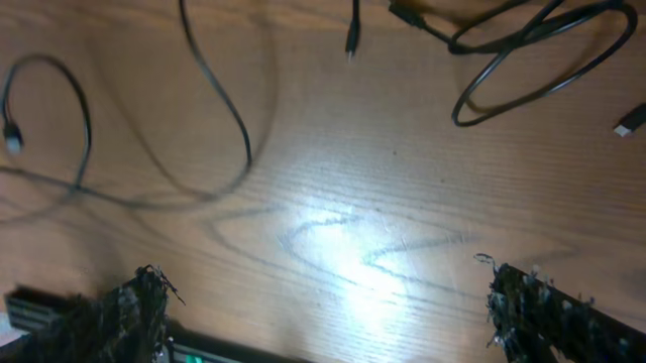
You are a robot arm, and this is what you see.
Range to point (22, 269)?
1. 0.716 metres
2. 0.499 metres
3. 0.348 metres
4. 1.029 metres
2
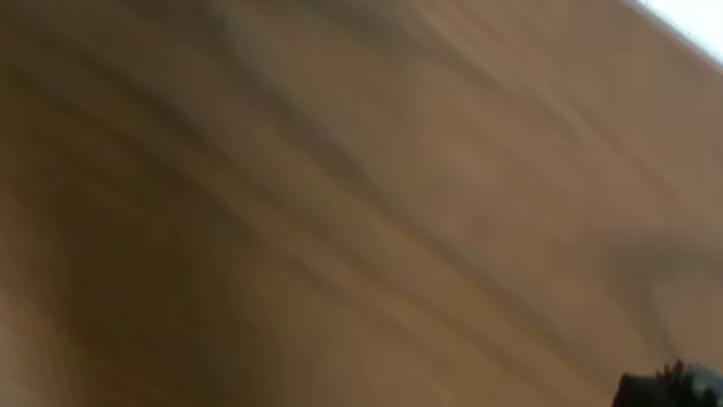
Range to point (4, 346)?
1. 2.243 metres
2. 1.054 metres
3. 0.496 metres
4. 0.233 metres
4
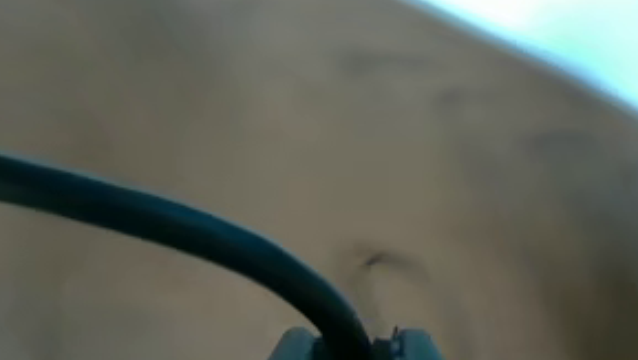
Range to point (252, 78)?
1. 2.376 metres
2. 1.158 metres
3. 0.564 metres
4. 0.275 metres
3
